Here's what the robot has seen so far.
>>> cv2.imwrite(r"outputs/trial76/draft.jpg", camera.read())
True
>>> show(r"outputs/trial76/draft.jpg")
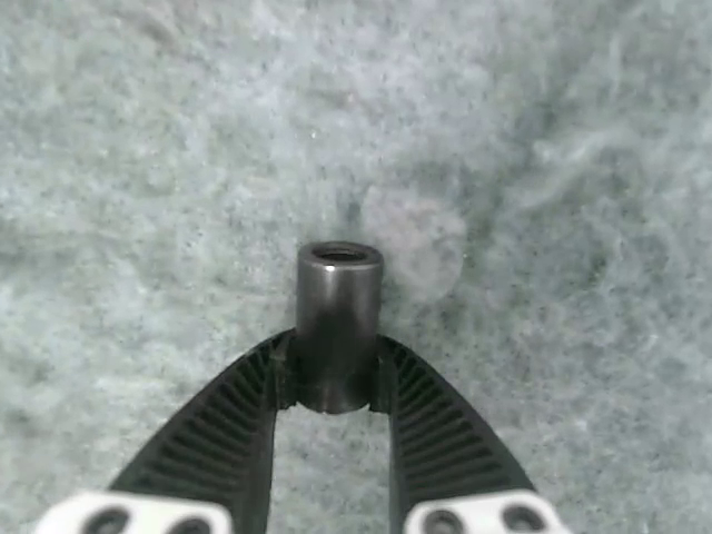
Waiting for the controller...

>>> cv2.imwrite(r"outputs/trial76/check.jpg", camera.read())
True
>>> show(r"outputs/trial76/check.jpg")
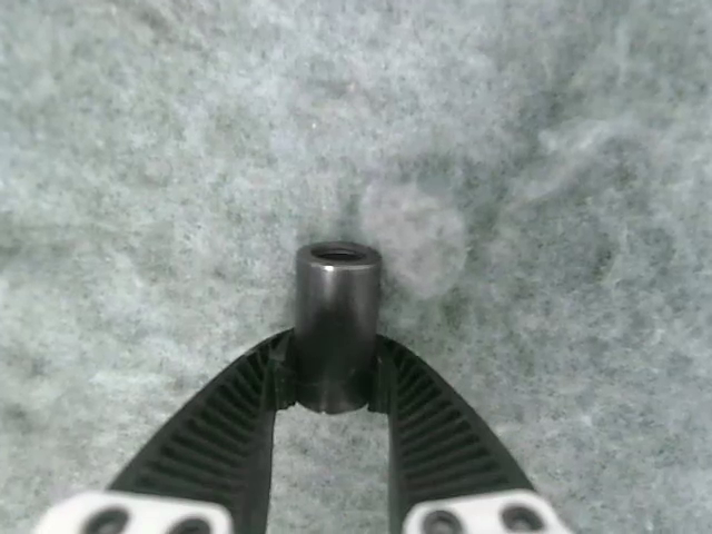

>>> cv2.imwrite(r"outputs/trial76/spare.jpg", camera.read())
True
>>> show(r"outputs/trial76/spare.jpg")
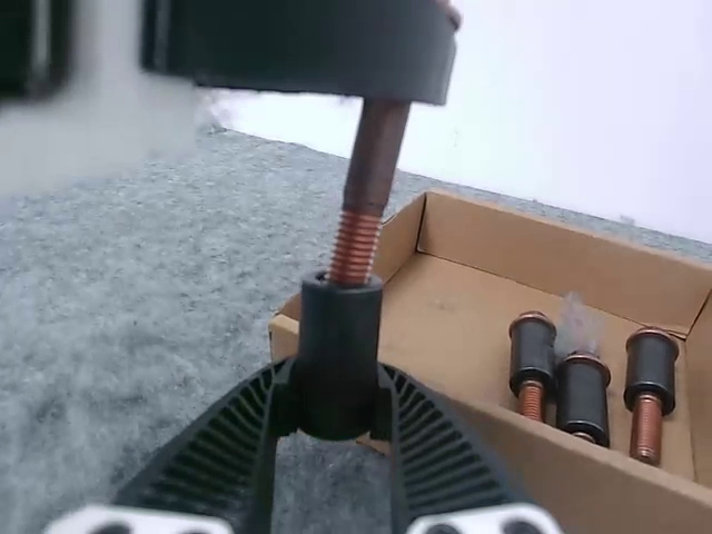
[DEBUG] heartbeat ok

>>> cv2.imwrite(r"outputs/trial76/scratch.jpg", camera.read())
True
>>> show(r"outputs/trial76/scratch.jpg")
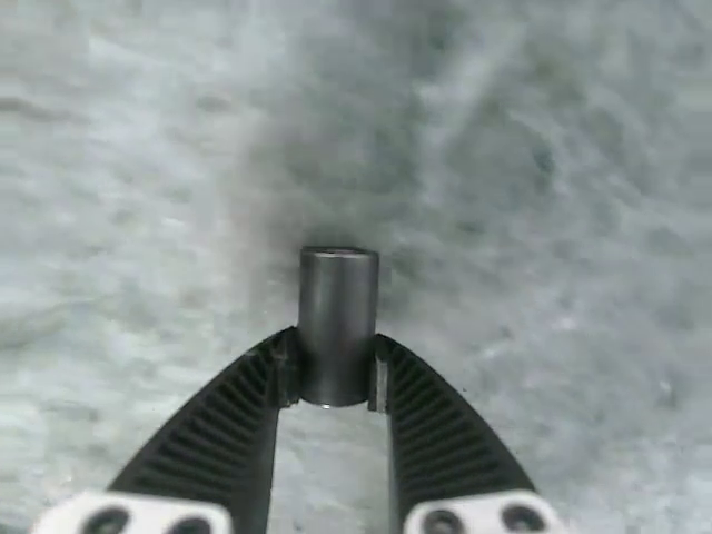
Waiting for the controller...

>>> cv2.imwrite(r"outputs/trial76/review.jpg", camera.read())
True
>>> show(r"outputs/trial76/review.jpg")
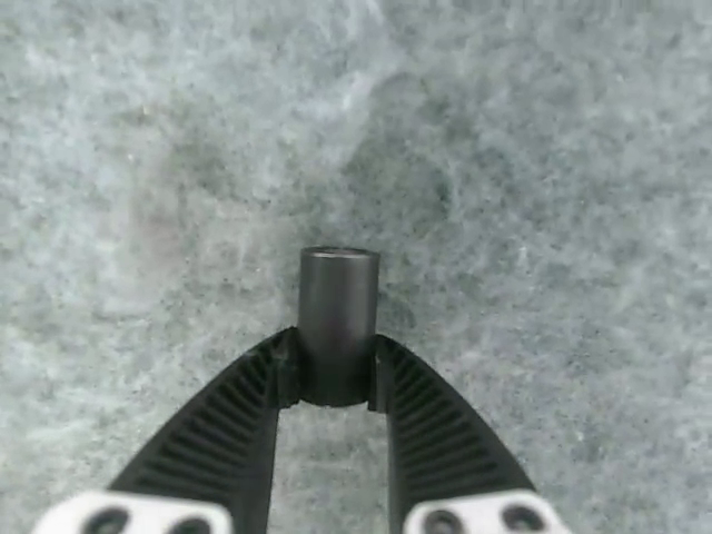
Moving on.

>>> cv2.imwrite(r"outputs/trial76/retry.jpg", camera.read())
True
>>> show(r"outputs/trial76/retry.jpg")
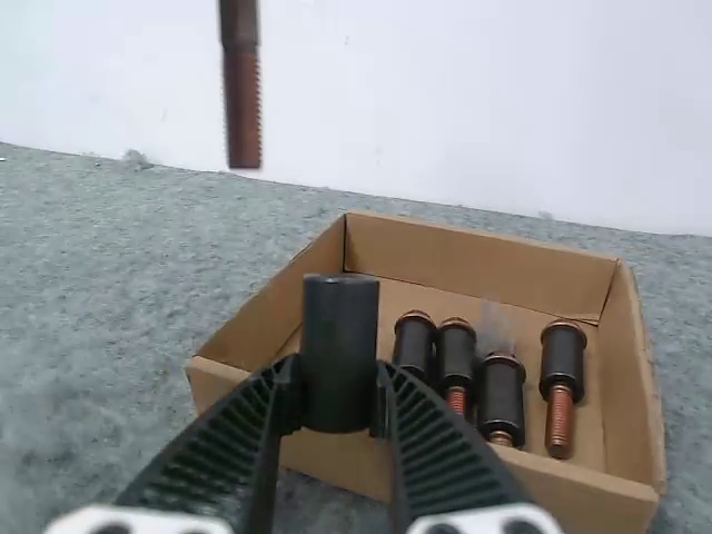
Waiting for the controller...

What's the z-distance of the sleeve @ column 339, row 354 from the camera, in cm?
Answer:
11.6 cm
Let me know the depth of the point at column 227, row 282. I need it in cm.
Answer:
31.0 cm
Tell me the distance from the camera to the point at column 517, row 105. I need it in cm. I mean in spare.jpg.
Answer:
39.3 cm
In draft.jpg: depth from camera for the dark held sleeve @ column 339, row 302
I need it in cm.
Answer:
10.9 cm
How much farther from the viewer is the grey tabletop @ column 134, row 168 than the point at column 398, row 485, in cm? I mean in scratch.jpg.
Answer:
4.3 cm
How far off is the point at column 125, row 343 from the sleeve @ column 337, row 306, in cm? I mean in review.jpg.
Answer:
6.4 cm
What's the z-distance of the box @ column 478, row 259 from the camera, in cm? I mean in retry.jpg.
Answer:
28.0 cm
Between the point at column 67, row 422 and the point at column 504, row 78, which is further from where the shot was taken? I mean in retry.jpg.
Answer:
the point at column 504, row 78
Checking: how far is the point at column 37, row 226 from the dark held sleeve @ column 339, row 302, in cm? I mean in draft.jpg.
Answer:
8.1 cm
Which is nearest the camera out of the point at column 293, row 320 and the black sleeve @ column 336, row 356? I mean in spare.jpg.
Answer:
the black sleeve @ column 336, row 356
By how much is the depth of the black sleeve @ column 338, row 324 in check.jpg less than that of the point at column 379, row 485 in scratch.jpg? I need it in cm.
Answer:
5.2 cm
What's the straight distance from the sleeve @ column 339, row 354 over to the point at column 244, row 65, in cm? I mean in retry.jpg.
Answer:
6.7 cm
